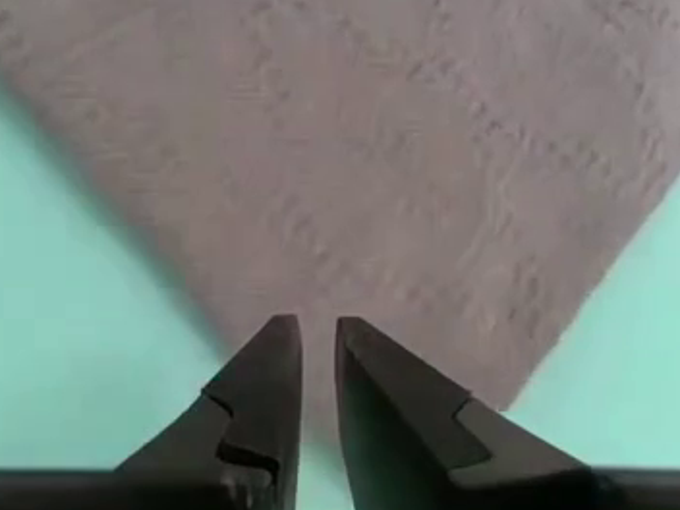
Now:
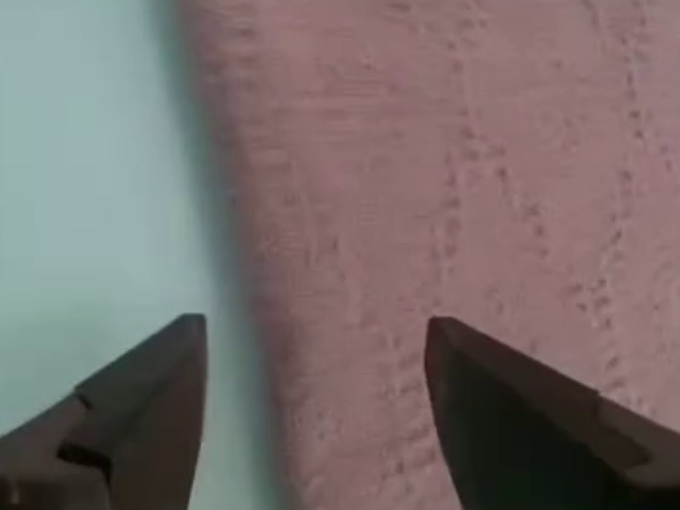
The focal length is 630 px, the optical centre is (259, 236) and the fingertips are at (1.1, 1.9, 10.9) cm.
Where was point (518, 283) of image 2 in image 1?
[361, 89]
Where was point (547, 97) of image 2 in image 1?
out of view
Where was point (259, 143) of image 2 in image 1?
[62, 104]
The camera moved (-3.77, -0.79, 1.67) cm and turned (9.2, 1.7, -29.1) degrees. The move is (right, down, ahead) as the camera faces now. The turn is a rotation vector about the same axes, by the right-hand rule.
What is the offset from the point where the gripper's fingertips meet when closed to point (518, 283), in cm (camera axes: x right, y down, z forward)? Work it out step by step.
In image 1: (361, 89)
Lens distortion: small
Corrected for the turn = (361, 89) rotated by (-9.2, -1.7, 29.1) degrees = (373, 250)
Parallax in x = 373 − 518 = -145 px
Pixels from centre = 373 − 259 = 114 px
Depth = (focal length × move right − pixels from centre × move ahead) / parallax = (630 × (-3.77) − 114 × 1.67) / (-145) = (-2375.1 − 190.38) / (-145) = -2565.48 / (-145) = 17.7 cm
Right of the camera = (x − centre x) × depth / focal length = (518 − 259) × 17.7 / 630 = 7.3 cm
Down from the camera = (y − centre y) × depth / focal length = (283 − 236) × 17.7 / 630 = 1.3 cm
From the fingertips = (right, down, depth) − fingertips = (7.3, 1.3, 17.7) − (1.1, 1.9, 10.9) = (6.2, -0.6, 6.8) cm
If I closed now, would that point be between the fingertips? no
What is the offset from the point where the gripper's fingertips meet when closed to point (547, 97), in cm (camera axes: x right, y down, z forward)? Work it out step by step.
In image 1: out of view, so can't triangulate
Estimated depth ≈ 18.5 cm
Right of the camera = (x − centre x) × depth / focal length = (547 − 259) × 18.5 / 630 = 8.5 cm
Down from the camera = (y − centre y) × depth / focal length = (97 − 236) × 18.5 / 630 = -4.1 cm
From the fingertips = (right, down, depth) − fingertips = (8.5, -4.1, 18.5) − (1.1, 1.9, 10.9) = (7.4, -6.0, 7.6) cm
If I closed now, would that point be between the fingertips? no
